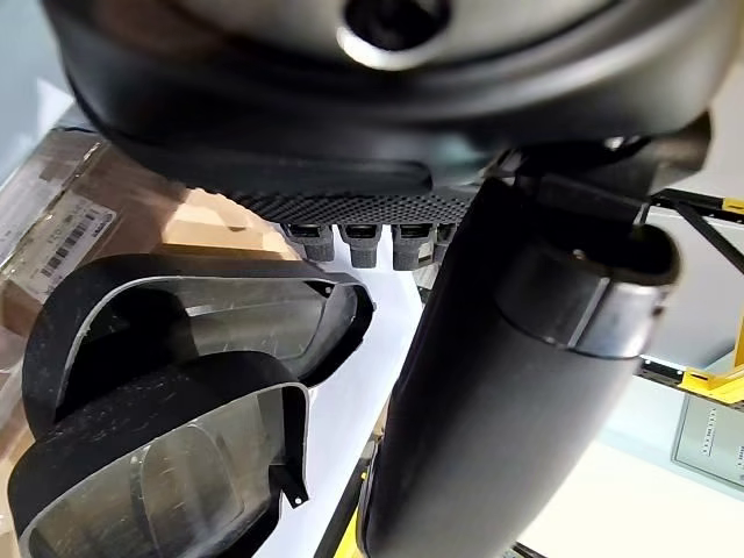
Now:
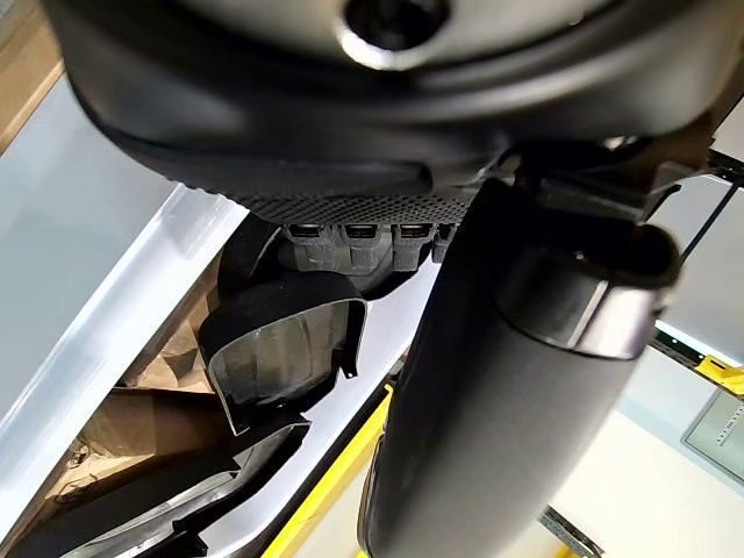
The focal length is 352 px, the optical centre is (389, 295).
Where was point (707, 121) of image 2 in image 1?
on the gripper
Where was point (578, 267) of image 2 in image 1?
on the gripper
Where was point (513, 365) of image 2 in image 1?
on the gripper
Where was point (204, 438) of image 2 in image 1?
out of view
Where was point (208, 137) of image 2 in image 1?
on the gripper
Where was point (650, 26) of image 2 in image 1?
on the gripper
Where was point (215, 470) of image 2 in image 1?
out of view
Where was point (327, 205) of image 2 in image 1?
on the gripper
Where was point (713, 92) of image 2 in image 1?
on the gripper
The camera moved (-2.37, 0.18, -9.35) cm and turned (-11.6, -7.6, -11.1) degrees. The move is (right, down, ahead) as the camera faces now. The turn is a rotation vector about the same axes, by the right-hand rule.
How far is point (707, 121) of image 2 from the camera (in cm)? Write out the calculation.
In image 1: it moves with the camera, so can't triangulate
Depth ≈ 4.7 cm
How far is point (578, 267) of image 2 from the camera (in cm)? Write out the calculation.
In image 1: it moves with the camera, so can't triangulate
Depth ≈ 4.7 cm
